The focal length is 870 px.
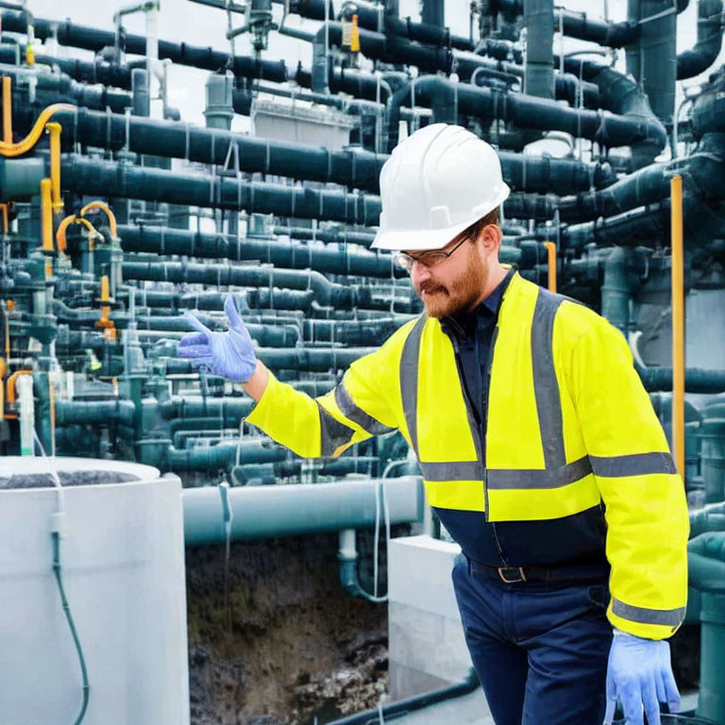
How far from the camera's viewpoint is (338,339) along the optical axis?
28.5 ft

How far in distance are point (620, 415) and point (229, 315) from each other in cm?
85

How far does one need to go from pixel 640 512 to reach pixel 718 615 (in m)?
1.78

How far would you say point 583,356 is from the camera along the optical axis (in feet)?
4.55

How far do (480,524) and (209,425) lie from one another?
5.93 meters

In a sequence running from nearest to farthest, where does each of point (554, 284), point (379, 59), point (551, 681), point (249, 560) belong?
point (551, 681) → point (249, 560) → point (554, 284) → point (379, 59)

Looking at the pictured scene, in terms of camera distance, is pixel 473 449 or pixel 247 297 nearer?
pixel 473 449

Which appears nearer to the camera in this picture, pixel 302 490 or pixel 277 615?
pixel 302 490

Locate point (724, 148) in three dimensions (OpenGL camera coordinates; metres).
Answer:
(1.88, 1.11, -4.52)

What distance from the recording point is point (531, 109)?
677 cm

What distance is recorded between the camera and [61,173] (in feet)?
17.6

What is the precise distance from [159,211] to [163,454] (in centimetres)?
503

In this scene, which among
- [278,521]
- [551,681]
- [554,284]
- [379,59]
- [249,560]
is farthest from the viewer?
[379,59]

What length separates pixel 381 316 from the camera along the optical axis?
445 inches

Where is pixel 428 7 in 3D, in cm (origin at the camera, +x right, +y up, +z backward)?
(60, 327, -802)

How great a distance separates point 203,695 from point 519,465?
181 inches

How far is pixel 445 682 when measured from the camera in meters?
3.69

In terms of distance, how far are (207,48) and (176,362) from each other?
142 inches

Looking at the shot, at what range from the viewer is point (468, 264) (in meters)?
1.52

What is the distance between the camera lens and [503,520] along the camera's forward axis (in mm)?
1475

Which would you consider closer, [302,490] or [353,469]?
[302,490]

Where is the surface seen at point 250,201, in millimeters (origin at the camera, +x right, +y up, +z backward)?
(-776, 1116, -6035)

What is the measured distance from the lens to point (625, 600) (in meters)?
1.35
